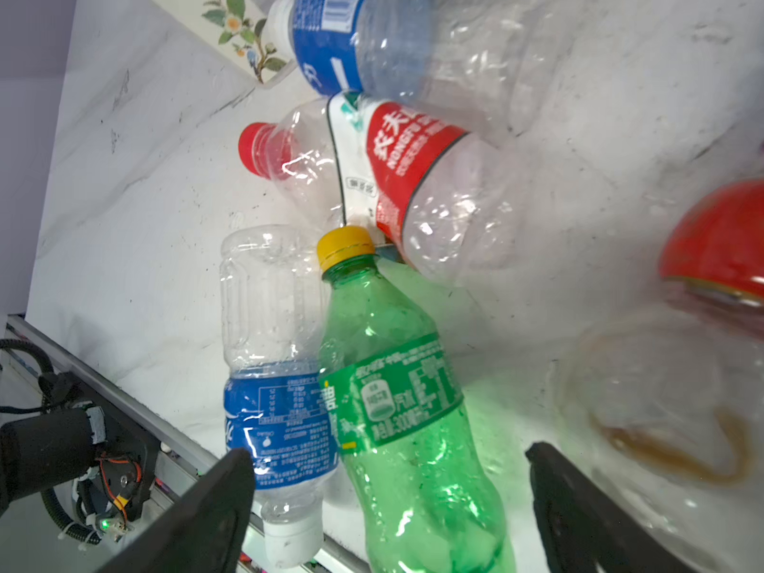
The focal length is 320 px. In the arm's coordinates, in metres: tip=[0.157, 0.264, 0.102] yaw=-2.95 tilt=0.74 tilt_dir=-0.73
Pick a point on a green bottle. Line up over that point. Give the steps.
Green bottle: pixel (406, 397)
Where the gripper would land: (427, 425)
Offset right in the image ≈ -0.008 m
Offset up in the image ≈ 0.011 m
Image right, in the arm's axes = (cos(yaw), sin(yaw)) = (cos(-2.95), sin(-2.95)) = (-0.982, -0.190)
Image up, in the arm's axes = (-sin(yaw), cos(yaw)) = (0.190, -0.982)
Move = offset right × image right + offset up × image up = -0.008 × (-0.982, -0.190) + 0.011 × (0.190, -0.982) = (0.010, -0.009) m
Goal = tip + move = (0.157, 0.264) + (0.010, -0.009) = (0.167, 0.255) m
Length of the move = √(0.010² + (-0.009)²) = 0.013 m
Lined up before moving (within 0.02 m)? 0.013 < 0.02, so yes
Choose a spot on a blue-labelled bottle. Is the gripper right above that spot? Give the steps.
Blue-labelled bottle: pixel (276, 406)
Where the gripper would land: (427, 425)
Offset right in the image ≈ -0.076 m
Offset up in the image ≈ -0.001 m
Image right, in the arm's axes = (cos(yaw), sin(yaw)) = (cos(-2.95), sin(-2.95)) = (-0.982, -0.190)
Image up, in the arm's axes = (-sin(yaw), cos(yaw)) = (0.190, -0.982)
Move = offset right × image right + offset up × image up = -0.076 × (-0.982, -0.190) + (-0.001) × (0.190, -0.982) = (0.074, 0.015) m
Goal = tip + move = (0.157, 0.264) + (0.074, 0.015) = (0.231, 0.279) m
Length of the move = √(0.074² + 0.015²) = 0.076 m
Lined up (within 0.02 m)? 0.076 ≥ 0.02, so no
